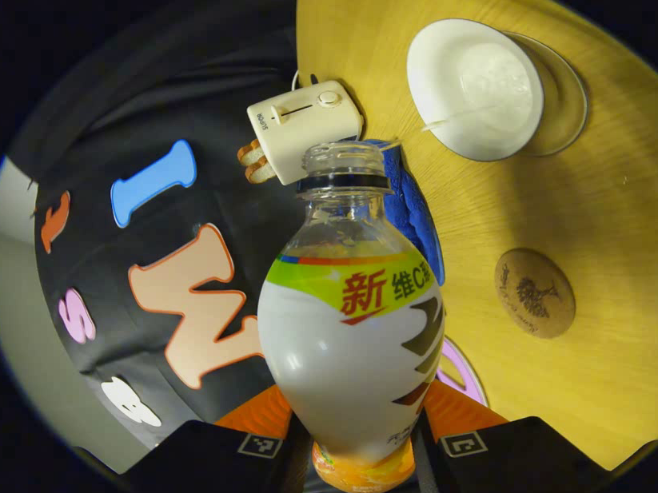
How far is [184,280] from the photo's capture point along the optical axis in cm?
56.3

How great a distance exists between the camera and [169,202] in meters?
0.582

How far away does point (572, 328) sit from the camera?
14.4cm

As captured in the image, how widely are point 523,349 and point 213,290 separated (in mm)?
631

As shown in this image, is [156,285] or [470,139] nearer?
[470,139]

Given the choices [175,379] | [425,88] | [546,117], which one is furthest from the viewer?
[175,379]

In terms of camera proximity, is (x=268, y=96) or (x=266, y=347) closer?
(x=266, y=347)

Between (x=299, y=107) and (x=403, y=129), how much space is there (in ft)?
0.579

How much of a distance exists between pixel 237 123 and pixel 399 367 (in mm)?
752

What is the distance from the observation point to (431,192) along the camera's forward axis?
320 millimetres

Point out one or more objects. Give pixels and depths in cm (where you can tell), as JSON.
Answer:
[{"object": "water bottle", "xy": [351, 324]}, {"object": "teacup", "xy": [475, 89]}, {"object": "coaster", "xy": [534, 293], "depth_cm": 19.1}, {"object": "counter", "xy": [616, 212]}]

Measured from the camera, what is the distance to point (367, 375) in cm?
6.1

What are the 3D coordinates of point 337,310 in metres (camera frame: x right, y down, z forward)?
(0.002, 0.019, 0.064)

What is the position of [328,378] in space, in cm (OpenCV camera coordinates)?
(-0.1, 4.1, 6.2)

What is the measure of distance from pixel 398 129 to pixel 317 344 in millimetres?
348

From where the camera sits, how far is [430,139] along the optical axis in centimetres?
26.1

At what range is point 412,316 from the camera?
66 mm

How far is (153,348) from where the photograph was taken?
53.0cm
